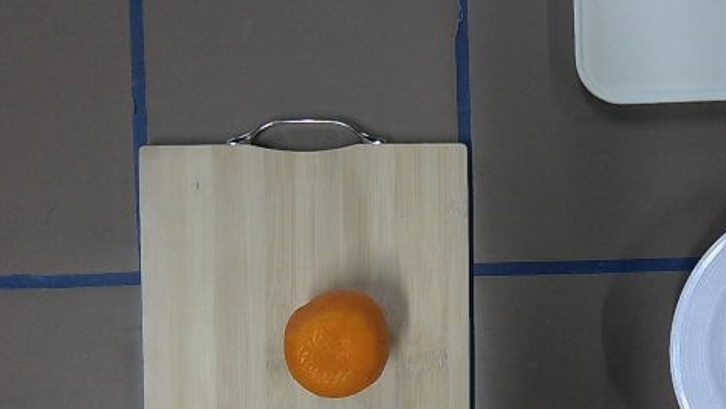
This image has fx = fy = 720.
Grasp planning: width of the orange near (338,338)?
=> ~68 millimeters
